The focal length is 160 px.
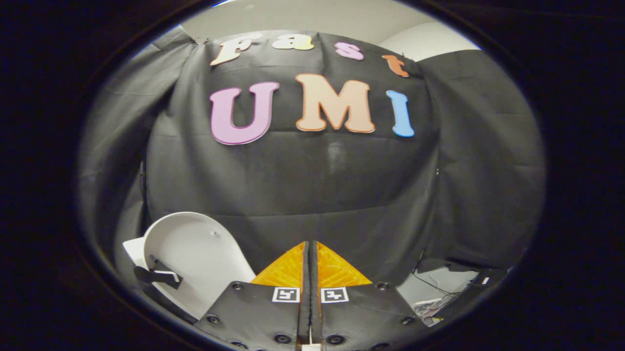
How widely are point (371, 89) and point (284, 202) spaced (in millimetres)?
716

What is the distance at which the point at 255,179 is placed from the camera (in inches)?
22.83

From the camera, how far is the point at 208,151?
53.3 cm

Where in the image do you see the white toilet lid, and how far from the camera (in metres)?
(195, 258), 0.268 metres

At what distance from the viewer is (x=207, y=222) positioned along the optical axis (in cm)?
34.3

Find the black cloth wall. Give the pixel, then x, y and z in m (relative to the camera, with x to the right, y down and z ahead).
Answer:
(342, 185), at (0.109, 0.016, 0.640)

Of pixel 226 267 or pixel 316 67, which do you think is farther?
pixel 316 67

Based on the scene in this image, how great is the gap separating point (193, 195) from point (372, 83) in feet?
3.33

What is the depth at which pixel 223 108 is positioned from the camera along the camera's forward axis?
20.40 inches

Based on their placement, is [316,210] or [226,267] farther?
[316,210]

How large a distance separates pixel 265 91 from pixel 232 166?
37.6 centimetres

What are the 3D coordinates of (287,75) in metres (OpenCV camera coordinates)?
(-0.122, -0.528, 0.535)

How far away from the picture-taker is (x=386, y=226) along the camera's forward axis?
2.309 ft

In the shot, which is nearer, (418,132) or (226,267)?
(226,267)

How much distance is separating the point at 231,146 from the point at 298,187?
1.073ft

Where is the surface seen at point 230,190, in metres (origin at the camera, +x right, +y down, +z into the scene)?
(-0.334, 0.038, 0.563)

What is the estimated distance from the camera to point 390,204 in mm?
703

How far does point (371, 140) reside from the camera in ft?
2.09

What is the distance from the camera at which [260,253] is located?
595 mm
